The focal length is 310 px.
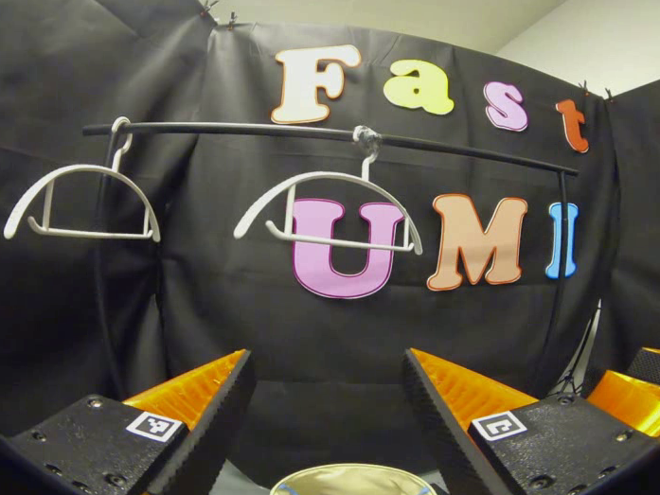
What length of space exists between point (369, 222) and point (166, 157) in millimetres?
552

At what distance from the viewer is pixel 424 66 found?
2.552 feet

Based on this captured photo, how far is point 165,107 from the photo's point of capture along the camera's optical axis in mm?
613

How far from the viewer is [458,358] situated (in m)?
0.770

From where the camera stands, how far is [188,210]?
71.5 cm

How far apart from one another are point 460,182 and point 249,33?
0.903 meters

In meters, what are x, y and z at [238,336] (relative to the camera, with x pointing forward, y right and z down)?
(0.738, -0.238, 0.269)

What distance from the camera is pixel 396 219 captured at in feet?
2.521

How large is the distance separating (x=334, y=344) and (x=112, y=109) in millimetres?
827

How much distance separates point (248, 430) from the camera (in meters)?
0.744

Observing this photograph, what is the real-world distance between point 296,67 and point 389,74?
0.290 metres

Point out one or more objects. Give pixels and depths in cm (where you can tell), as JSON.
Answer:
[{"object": "laundry hamper", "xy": [357, 485]}, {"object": "rail", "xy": [308, 131], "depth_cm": 36.6}]

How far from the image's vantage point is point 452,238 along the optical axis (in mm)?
767

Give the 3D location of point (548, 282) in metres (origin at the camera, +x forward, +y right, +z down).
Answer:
(0.756, 0.673, 0.143)

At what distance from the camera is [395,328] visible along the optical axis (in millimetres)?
784
